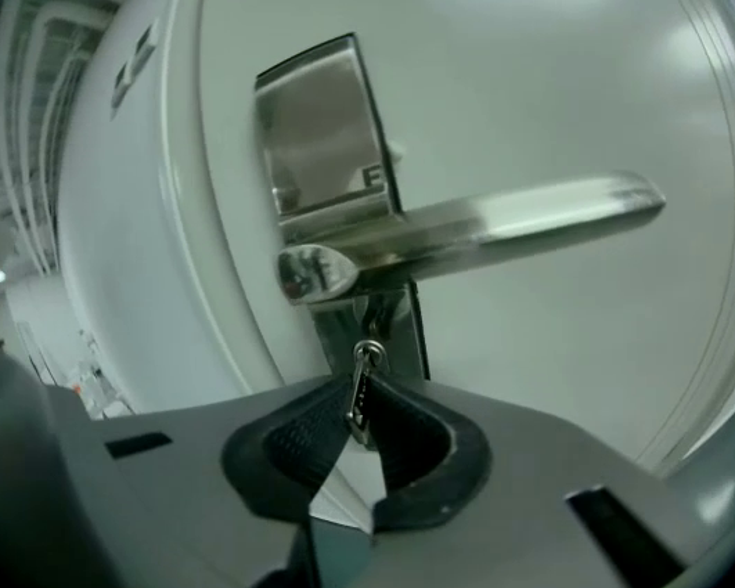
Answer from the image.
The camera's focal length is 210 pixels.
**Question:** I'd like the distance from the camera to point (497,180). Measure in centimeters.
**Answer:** 9.6 cm

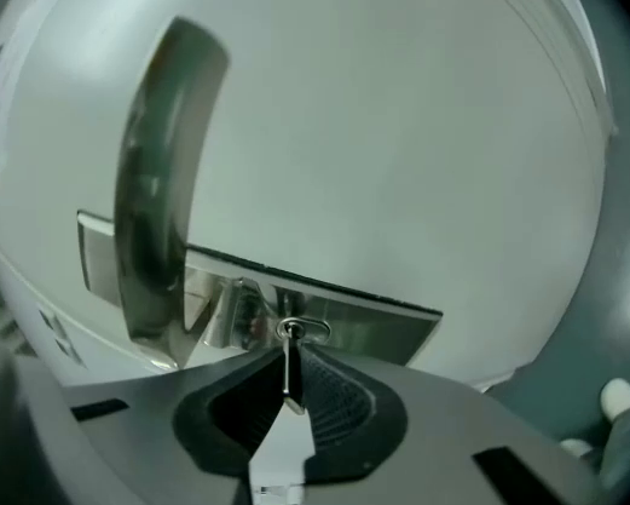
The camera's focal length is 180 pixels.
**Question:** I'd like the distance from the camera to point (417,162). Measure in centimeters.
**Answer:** 11.9 cm

